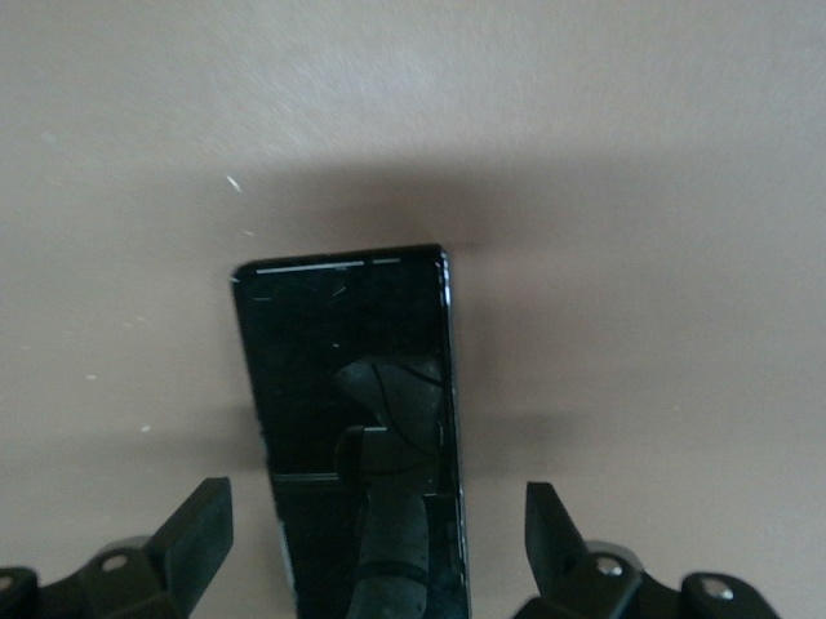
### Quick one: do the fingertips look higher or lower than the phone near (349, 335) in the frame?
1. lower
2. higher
1

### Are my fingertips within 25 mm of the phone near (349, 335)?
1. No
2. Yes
1

